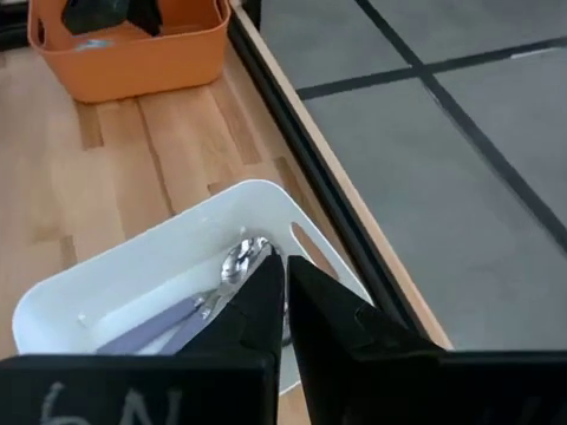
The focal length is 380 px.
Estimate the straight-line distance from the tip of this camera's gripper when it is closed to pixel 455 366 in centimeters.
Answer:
7.3

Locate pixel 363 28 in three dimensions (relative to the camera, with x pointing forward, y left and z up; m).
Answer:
(1.946, -0.397, 0.924)

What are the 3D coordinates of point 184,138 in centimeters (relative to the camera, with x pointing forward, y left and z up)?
(40.3, 10.6, 7.9)

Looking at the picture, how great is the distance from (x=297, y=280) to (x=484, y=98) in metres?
1.941

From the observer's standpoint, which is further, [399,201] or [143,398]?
[399,201]

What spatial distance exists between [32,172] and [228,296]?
24.0cm

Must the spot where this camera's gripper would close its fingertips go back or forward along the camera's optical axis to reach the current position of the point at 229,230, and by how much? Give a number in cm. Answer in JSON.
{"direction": "forward", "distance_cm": 20.5}

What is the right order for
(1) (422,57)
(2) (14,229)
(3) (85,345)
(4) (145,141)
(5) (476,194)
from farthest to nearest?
1. (1) (422,57)
2. (5) (476,194)
3. (4) (145,141)
4. (2) (14,229)
5. (3) (85,345)

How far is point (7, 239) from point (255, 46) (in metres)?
0.345

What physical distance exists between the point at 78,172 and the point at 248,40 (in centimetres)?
26.4

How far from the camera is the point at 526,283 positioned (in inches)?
50.59

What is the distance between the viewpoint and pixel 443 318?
3.917 feet

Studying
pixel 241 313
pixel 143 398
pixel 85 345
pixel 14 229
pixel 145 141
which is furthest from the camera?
pixel 145 141

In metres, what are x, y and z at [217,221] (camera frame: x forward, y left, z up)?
(0.295, 0.051, -0.007)

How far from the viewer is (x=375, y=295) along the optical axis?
0.326 meters

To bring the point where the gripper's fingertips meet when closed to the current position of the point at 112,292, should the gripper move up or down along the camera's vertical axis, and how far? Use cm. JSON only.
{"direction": "down", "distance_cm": 4.2}

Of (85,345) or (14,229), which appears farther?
(14,229)

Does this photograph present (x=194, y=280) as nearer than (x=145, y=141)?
Yes

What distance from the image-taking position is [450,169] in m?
1.510

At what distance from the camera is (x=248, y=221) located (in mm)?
316

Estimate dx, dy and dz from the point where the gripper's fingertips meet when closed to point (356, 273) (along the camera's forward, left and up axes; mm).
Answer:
(227, -59, -35)

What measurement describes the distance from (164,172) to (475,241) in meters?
1.250

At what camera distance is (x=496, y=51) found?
6.343 feet

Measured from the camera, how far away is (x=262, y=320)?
0.068m

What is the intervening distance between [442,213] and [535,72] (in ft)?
3.356

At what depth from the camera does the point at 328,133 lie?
154.9cm

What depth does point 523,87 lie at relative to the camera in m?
1.803
